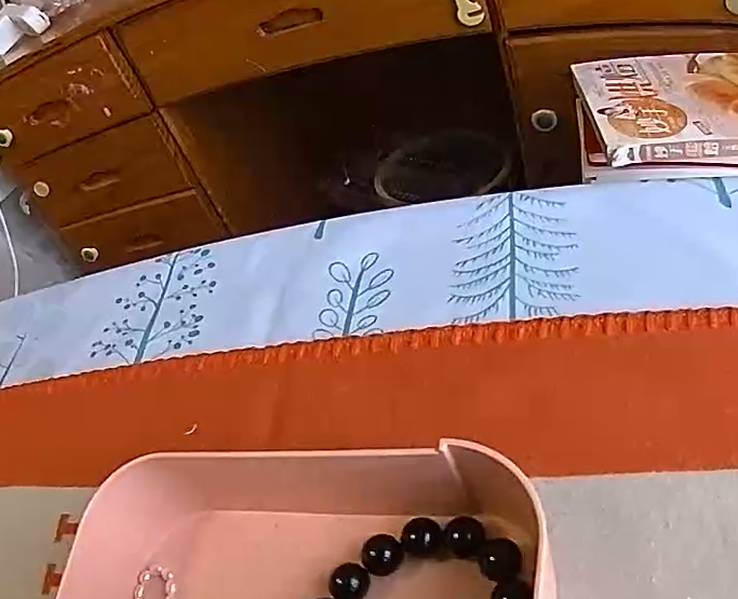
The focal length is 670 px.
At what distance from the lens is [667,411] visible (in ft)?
0.779

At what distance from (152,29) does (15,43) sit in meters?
0.328

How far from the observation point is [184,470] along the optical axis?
0.244 meters

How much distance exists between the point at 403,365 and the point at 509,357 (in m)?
0.047

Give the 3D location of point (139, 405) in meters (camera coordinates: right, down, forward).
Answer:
(-0.122, 0.052, 0.334)

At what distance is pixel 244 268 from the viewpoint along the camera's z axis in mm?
389

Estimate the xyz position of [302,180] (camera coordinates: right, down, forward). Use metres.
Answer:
(-0.125, -0.228, 1.241)

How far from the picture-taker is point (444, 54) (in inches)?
35.73

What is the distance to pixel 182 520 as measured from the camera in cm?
26.5

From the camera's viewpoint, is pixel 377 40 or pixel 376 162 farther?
pixel 376 162

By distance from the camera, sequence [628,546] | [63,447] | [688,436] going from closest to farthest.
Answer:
[628,546]
[688,436]
[63,447]

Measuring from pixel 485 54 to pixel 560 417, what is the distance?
76.6cm

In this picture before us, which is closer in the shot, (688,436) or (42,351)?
(688,436)

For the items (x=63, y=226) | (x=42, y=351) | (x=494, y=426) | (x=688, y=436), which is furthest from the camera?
(x=63, y=226)

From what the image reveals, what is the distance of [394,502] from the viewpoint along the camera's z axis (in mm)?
232

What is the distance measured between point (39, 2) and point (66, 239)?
1.624 feet

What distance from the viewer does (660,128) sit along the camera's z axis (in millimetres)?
525

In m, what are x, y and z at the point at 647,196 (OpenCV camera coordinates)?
(0.145, -0.060, 0.328)

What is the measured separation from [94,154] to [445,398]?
0.920 metres

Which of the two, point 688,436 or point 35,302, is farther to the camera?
point 35,302

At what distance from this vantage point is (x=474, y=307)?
0.308 m

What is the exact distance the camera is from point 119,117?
3.107ft

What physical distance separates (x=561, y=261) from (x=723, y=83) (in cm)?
40.4
